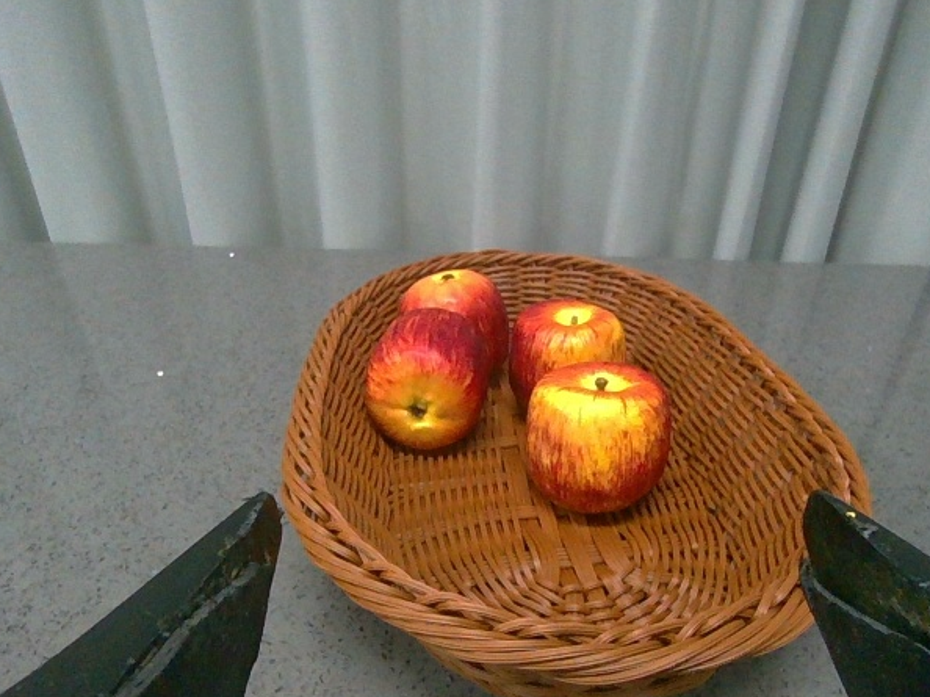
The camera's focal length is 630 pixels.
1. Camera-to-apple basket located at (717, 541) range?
The apple basket appears at a camera distance of 27.8 cm.
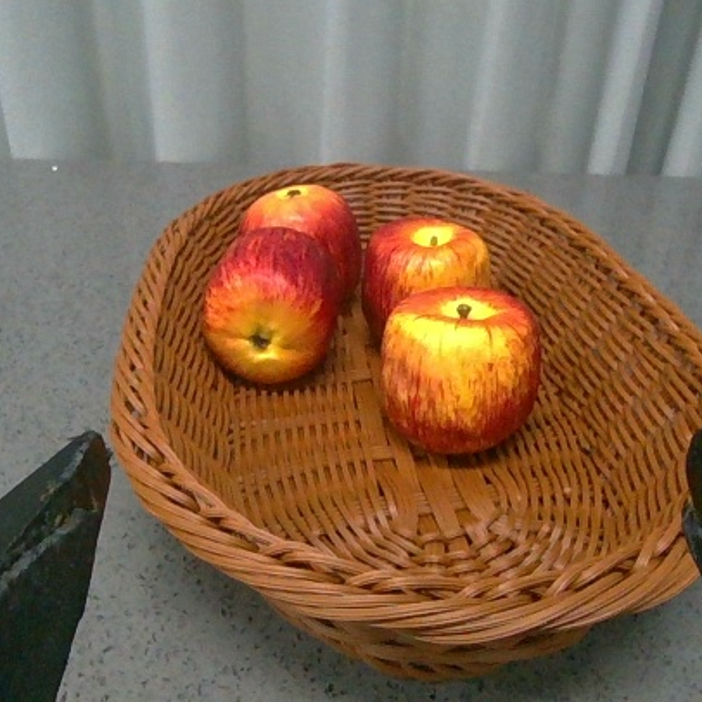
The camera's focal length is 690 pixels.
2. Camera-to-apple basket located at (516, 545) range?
The apple basket appears at a camera distance of 25.1 cm.
